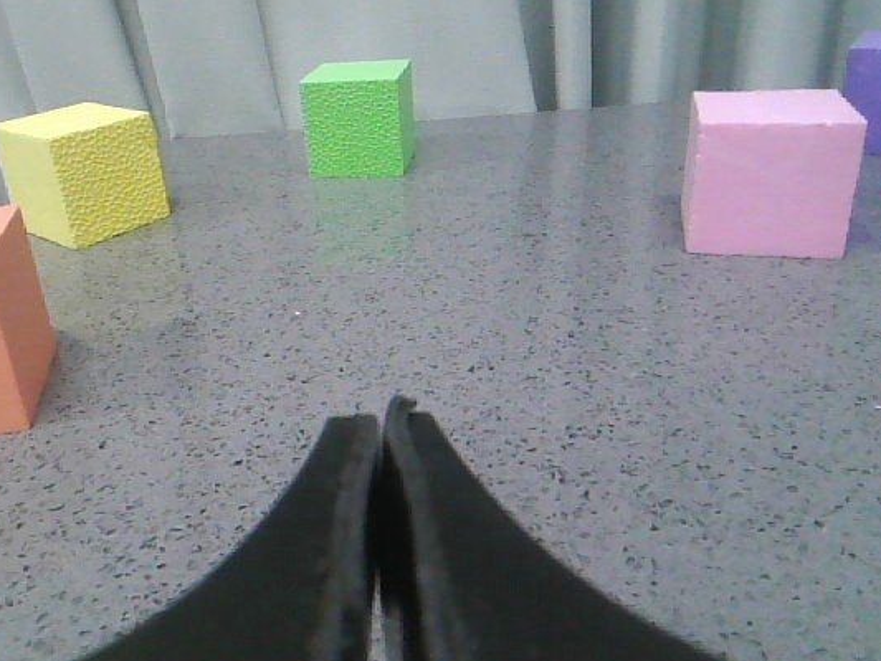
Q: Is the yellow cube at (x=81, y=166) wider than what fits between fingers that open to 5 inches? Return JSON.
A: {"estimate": false}
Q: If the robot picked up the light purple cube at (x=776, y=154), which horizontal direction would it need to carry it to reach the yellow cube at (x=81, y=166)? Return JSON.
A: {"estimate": "left"}
